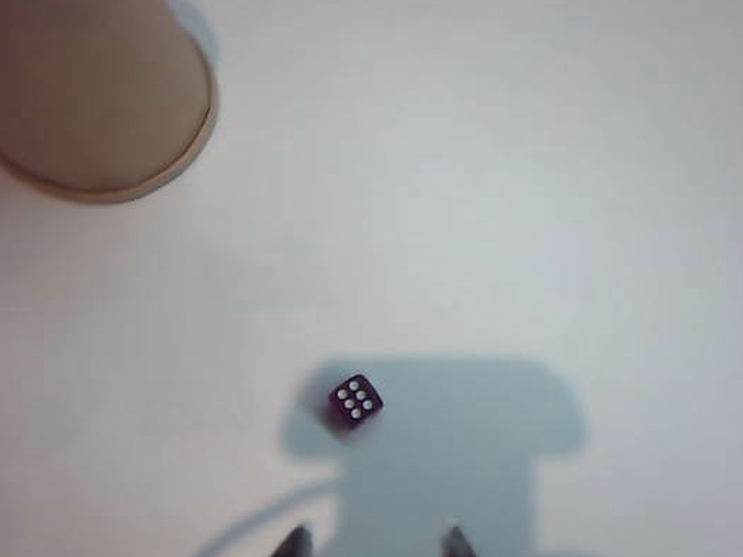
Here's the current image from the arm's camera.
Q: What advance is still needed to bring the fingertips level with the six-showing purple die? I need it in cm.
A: 7.3 cm.
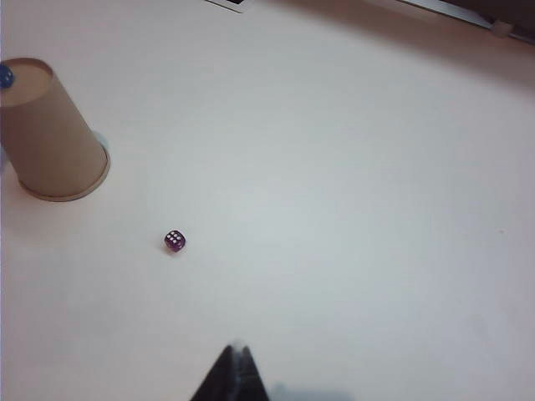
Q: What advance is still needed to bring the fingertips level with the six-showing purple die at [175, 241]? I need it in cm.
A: 16.9 cm.
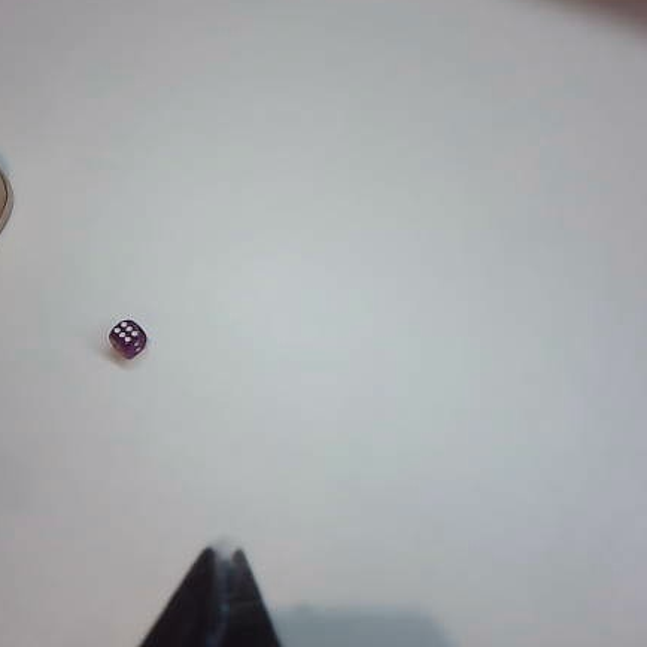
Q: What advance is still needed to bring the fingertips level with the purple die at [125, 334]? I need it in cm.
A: 17.5 cm.
